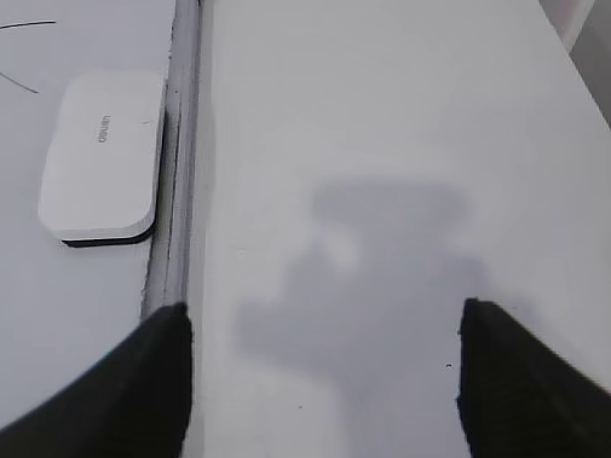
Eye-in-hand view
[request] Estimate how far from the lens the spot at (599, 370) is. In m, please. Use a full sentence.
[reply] The depth of the spot at (599, 370) is 0.327m.
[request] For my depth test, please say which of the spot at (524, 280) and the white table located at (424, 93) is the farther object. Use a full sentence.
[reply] Of the pair the spot at (524, 280) and the white table located at (424, 93), the one farther out is the white table located at (424, 93).
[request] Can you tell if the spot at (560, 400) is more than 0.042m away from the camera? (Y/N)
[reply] Y
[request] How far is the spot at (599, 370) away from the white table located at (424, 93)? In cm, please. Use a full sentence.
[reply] Taking depth into account, the spot at (599, 370) and the white table located at (424, 93) are 23.3cm apart.
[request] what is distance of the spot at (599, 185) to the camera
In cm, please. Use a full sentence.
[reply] From where the picture was taken, the spot at (599, 185) is about 40.5cm away.
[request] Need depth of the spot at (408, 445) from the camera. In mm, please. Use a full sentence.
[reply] The camera is separated from the spot at (408, 445) by 303mm.
